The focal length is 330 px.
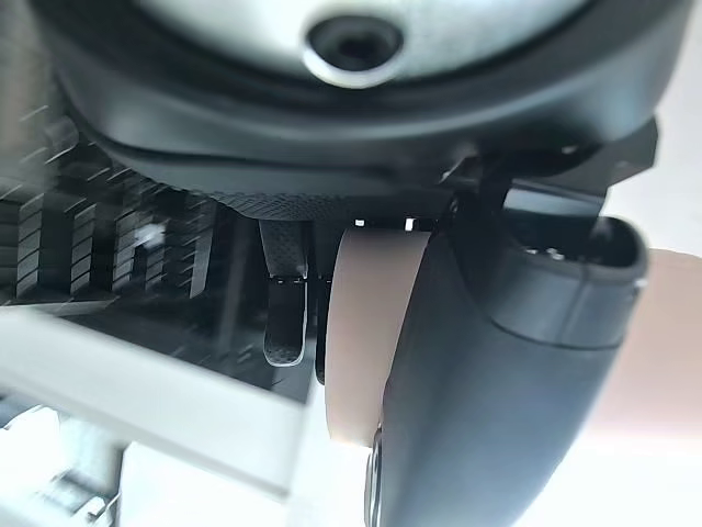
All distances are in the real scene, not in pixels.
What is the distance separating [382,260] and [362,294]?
0.042ft

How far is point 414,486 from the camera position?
0.072 meters

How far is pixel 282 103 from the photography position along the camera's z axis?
43 mm

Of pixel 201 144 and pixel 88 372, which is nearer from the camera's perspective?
pixel 201 144

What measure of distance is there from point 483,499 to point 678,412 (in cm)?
7.4

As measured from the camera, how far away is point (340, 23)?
0.122ft

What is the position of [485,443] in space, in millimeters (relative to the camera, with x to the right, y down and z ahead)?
(22, 30, 61)

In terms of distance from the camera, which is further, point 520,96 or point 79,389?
point 79,389

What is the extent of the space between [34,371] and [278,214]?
465 millimetres

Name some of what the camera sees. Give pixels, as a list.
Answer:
- cup [369, 328]

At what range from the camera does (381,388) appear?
98mm

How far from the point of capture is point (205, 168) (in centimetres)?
5.6

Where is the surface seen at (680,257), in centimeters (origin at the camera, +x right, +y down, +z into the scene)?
(9.8, -0.6, 10.2)

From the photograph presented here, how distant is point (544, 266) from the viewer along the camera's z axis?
0.147 ft

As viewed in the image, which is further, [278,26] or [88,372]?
[88,372]

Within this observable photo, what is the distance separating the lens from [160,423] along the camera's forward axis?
342 millimetres

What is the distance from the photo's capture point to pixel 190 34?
39 mm
